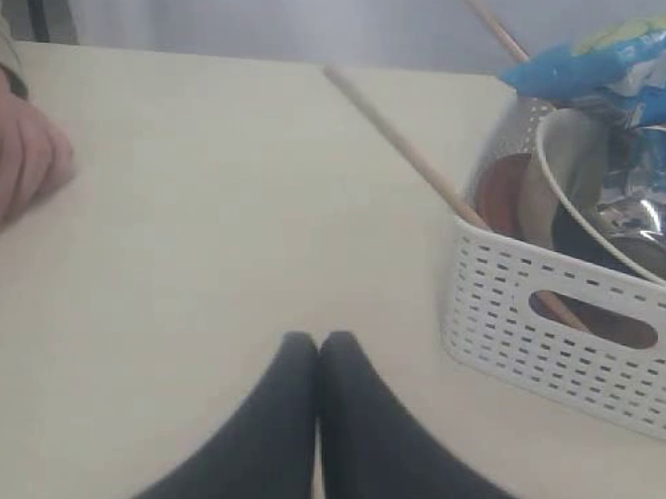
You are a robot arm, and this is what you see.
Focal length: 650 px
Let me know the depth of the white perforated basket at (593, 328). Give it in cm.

~31.1 cm.

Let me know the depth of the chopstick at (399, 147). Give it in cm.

~54.3 cm.

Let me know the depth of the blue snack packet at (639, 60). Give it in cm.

~29.3 cm.

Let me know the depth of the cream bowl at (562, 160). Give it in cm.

~35.5 cm.

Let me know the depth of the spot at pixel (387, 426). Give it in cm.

~8.4 cm.

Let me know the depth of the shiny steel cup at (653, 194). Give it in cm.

~30.8 cm.

